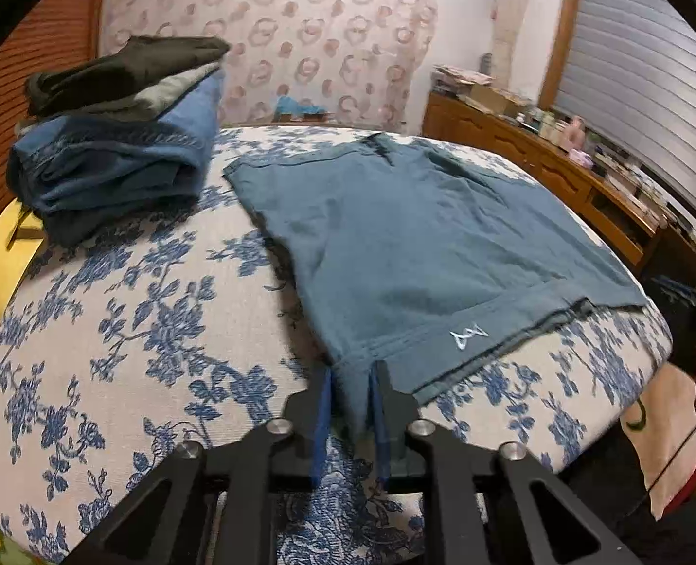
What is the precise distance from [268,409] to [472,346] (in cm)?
10.0

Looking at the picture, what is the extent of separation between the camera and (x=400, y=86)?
175.6 cm

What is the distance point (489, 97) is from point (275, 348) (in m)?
2.002

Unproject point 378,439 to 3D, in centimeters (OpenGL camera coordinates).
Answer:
(0.8, -4.3, -7.4)

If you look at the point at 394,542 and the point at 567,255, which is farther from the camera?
the point at 567,255

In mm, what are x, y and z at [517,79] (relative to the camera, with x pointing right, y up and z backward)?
(1169, 1437, -1495)

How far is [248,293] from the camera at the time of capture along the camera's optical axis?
149 millimetres

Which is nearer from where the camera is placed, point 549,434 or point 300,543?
point 300,543

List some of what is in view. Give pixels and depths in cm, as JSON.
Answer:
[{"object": "bed", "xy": [116, 322], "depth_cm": 12.0}, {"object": "blue-green pants", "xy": [408, 244], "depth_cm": 19.2}]

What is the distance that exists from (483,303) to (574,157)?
5.010ft

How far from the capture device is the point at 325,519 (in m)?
0.079

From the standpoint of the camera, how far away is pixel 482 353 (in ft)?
0.452

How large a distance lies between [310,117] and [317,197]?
169.1cm

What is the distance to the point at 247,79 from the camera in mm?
1505

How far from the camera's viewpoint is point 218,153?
282 mm

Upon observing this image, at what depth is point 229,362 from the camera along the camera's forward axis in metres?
0.119

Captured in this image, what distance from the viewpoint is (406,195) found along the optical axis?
24.4 cm
